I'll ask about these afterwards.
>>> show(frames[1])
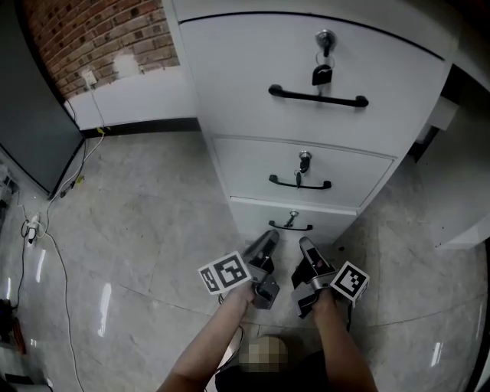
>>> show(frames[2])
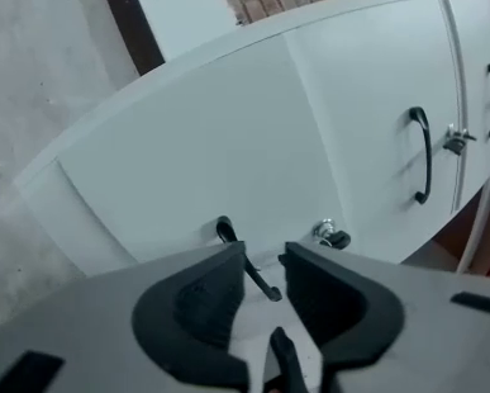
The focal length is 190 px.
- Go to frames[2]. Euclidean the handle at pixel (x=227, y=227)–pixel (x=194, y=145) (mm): 68
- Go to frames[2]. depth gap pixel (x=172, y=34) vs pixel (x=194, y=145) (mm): 313
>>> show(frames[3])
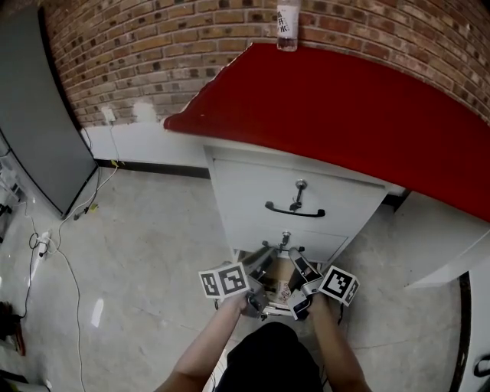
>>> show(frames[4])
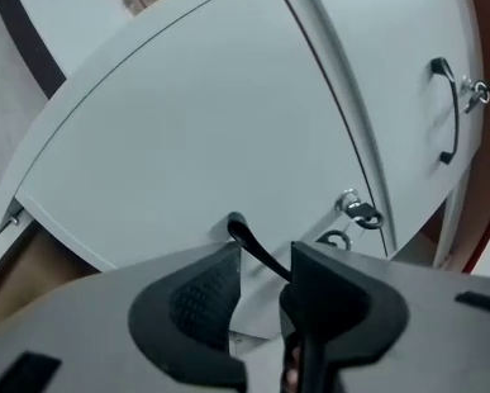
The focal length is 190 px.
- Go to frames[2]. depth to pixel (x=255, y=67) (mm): 98
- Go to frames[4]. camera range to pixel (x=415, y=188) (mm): 151
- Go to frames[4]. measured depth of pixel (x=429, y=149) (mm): 130
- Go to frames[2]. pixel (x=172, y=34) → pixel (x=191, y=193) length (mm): 591
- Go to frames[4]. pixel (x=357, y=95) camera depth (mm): 90
